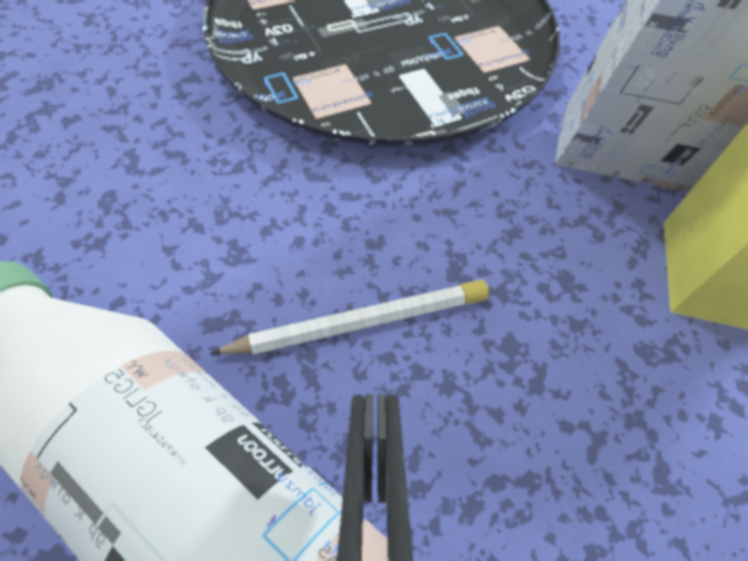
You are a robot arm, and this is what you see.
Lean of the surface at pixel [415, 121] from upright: 90 degrees
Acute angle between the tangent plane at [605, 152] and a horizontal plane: 75 degrees
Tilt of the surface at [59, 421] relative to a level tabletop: 15 degrees
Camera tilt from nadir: 32 degrees
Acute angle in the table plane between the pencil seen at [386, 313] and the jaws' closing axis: 16 degrees
